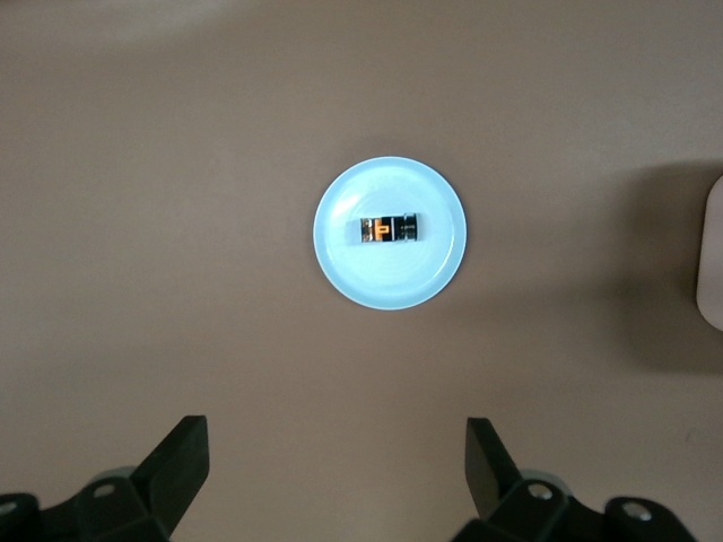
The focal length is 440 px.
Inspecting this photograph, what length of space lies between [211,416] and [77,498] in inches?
21.36

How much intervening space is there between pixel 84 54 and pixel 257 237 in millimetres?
319

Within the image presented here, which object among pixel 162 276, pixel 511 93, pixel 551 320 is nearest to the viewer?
pixel 511 93

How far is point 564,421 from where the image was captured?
56.5 centimetres

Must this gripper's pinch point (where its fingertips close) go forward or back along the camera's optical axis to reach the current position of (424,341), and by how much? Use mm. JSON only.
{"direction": "forward", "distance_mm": 402}

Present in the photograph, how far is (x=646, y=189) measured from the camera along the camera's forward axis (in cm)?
51.6

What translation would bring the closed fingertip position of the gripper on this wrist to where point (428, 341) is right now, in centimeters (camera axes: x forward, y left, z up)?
(40.1, -9.2, -2.2)

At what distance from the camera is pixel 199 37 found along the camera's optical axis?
21.17 inches

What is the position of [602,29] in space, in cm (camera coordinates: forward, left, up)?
(49.6, -27.2, 28.2)

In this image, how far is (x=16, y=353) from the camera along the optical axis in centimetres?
62.0

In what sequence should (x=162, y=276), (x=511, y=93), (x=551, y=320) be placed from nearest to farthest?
(x=511, y=93) < (x=551, y=320) < (x=162, y=276)

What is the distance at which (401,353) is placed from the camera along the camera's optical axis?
22.48 inches

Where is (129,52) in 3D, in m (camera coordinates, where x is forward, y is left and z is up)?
(0.548, 0.298, 0.282)

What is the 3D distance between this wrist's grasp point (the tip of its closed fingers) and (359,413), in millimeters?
441

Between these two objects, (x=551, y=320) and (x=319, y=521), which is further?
(x=319, y=521)

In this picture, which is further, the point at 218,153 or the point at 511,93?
the point at 218,153

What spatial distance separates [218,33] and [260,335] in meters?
0.385

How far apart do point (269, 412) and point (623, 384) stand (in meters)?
0.464

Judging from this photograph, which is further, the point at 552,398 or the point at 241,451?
the point at 241,451

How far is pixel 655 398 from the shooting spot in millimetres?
550

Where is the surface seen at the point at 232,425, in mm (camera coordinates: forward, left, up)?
(607, 185, -208)

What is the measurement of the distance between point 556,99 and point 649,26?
0.124 meters

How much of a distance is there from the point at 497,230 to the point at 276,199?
0.280m

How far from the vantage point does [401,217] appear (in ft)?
1.724

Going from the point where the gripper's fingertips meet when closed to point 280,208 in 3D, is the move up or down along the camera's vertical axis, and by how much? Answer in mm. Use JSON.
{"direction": "up", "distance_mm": 148}

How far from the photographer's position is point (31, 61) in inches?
22.05

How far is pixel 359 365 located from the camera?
0.578m
